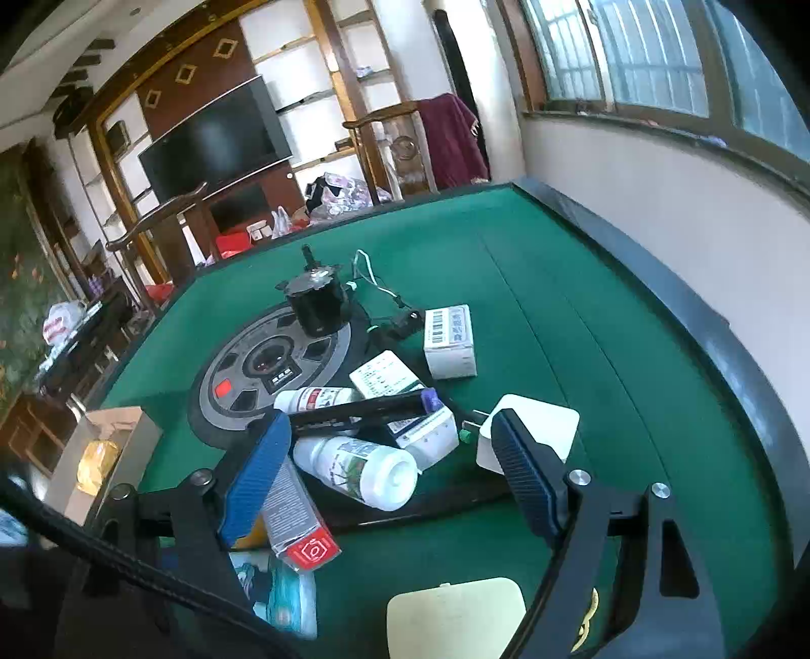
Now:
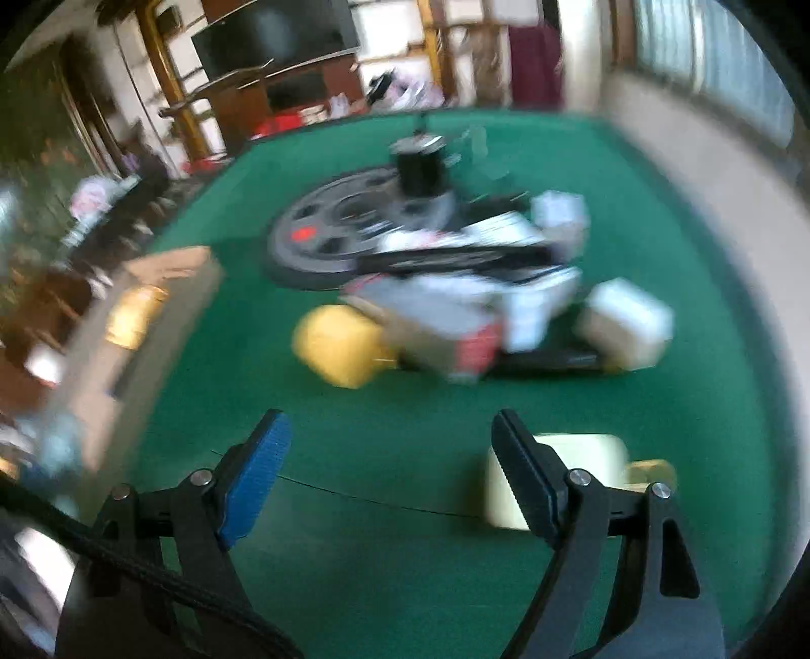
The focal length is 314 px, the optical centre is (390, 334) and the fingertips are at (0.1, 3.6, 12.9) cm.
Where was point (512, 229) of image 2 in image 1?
[386, 374]
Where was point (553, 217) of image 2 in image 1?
[436, 342]
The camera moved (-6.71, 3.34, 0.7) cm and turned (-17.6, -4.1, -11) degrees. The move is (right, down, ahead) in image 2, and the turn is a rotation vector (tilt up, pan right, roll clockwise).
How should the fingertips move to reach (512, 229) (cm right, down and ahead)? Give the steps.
In image 1: (386, 374)
Lens distortion: too large to triangulate
Depth ≈ 19.5 cm
Right of the camera ≈ 8.3 cm
Down from the camera ≈ -7.2 cm
Offset = (right, down, depth) − fingertips = (8.3, -7.2, 19.5) − (0.1, 3.6, 12.9) = (8.2, -10.8, 6.6) cm
Would the fingertips close on that exact spot? no
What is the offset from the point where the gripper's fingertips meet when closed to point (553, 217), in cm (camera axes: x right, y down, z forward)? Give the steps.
In image 1: (436, 342)
Lens distortion: too large to triangulate
Depth ≈ 19.6 cm
Right of the camera ≈ 11.9 cm
Down from the camera ≈ -8.6 cm
Offset = (right, down, depth) − fingertips = (11.9, -8.6, 19.6) − (0.1, 3.6, 12.9) = (11.8, -12.2, 6.7) cm
Would the fingertips close on that exact spot? no
